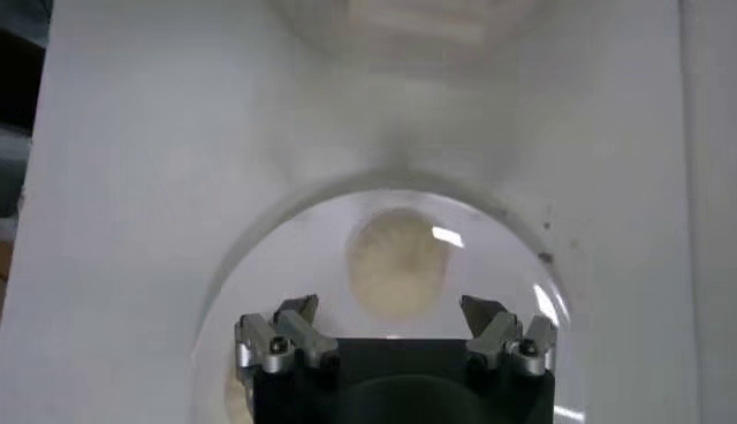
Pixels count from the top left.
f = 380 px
Q1. How far is the surface at (x=466, y=43) to the surface at (x=603, y=192)?
A1. Straight line: 193mm.

Q2. Along the viewing direction, how far away is the surface at (x=691, y=247)?
A2. Approximately 360mm.

Q3. Quick one: depth of the surface at (x=536, y=81)?
A3. I'd estimate 360mm.

Q4. So how far away from us is the surface at (x=390, y=50) in this picture?
A4. Somewhere near 348mm.

Q5. What's the depth to the surface at (x=357, y=349)?
A5. 162mm from the camera.

Q6. Judging by depth only, is the surface at (x=169, y=380) nearer to the viewer than the surface at (x=603, y=192)? Return a boolean.
A6. True

Q7. Can you tell how far the surface at (x=466, y=43) is from the camera?
A7. Approximately 356mm.

